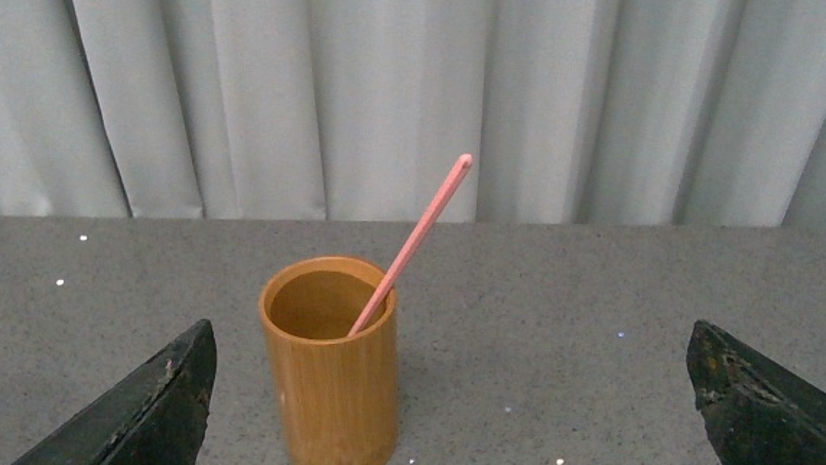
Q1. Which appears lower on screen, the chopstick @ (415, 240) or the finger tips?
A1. The finger tips

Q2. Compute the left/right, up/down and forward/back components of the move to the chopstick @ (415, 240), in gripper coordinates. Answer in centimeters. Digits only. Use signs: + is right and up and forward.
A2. [0.3, -9.7, 17.7]

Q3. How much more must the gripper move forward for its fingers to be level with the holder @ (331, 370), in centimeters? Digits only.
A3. 15.4

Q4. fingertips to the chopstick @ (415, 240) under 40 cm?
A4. Yep

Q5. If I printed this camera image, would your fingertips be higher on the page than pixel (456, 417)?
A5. Yep

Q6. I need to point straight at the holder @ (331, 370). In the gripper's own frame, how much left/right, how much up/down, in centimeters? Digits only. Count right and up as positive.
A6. [-4.3, -16.9]

